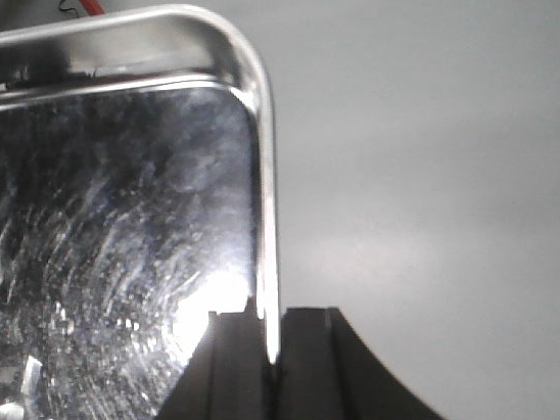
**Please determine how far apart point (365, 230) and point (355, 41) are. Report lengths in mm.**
572 millimetres

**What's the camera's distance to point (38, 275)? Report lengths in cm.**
16.0 centimetres

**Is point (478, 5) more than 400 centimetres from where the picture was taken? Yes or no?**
no

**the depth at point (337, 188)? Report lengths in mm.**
1355 millimetres

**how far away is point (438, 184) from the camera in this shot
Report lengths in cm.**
128.1 centimetres

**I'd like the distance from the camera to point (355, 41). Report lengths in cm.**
149.2 centimetres

